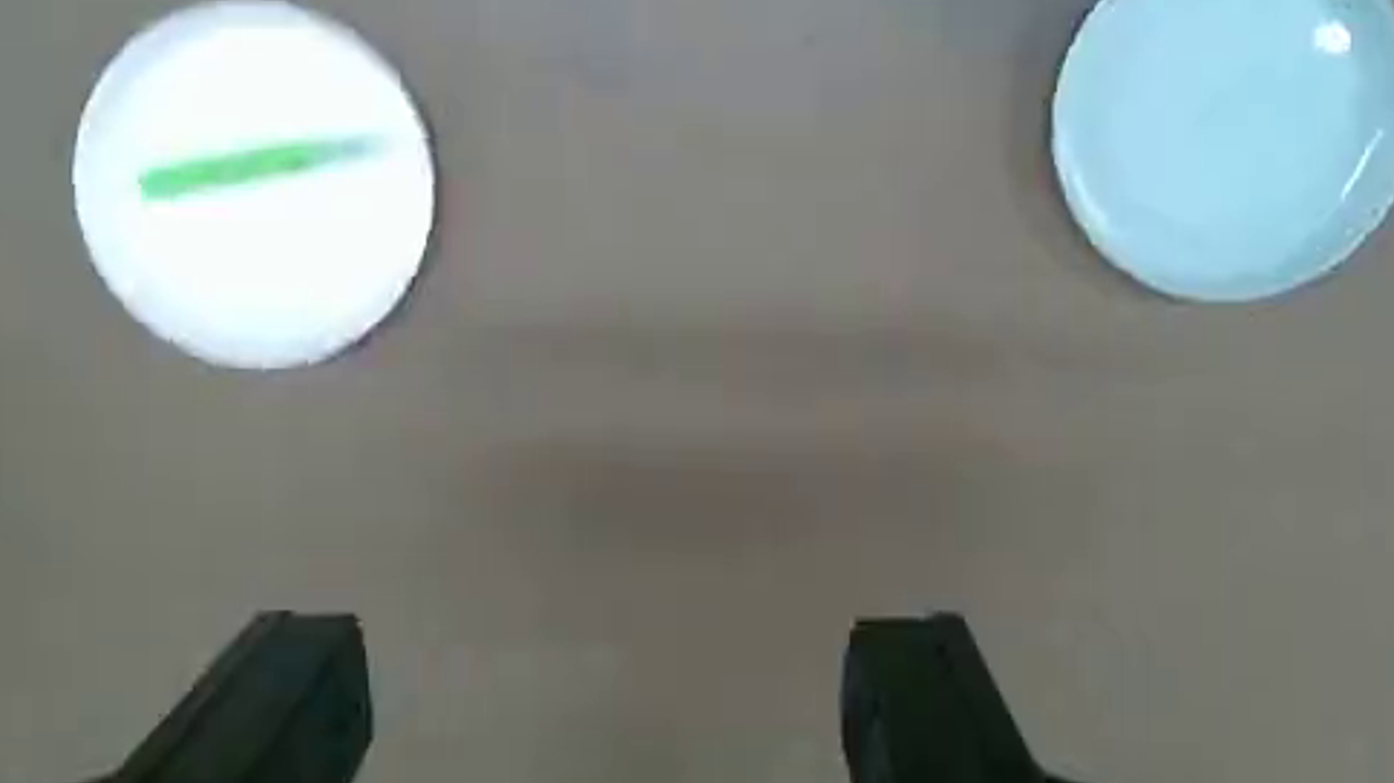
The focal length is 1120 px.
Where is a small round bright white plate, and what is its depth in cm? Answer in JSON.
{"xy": [1237, 96], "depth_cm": 56.4}
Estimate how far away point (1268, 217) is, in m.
0.572
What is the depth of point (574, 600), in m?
0.611
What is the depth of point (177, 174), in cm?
57.9
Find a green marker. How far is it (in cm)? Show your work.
Pixel: (283, 159)
Opposite edges: (142, 186), (379, 138)
Size in the image = sqrt((379 - 142)^2 + (186 - 138)^2) = 242 px
True size: about 12.9 cm
Depth = focal length * true size / size in the image = 1120 * 12.9 / 242 = 59.7 cm
